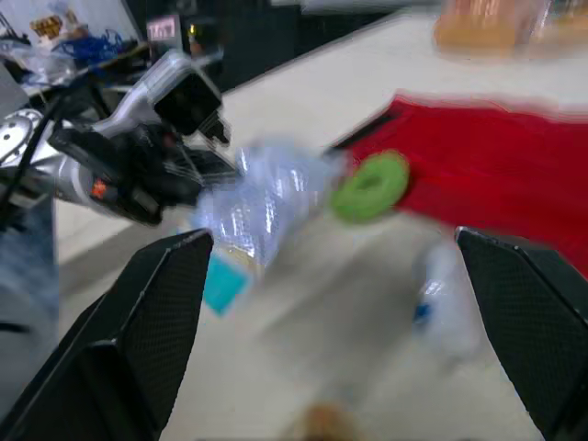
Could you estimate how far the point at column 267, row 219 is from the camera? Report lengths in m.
0.185m

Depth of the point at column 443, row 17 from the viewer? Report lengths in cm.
55.0cm

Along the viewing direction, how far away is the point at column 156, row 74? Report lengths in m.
0.252m

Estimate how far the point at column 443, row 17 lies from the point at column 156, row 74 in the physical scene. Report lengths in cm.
48.8cm

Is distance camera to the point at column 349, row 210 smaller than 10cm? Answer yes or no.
No

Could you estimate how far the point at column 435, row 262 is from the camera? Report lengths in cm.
23.6cm

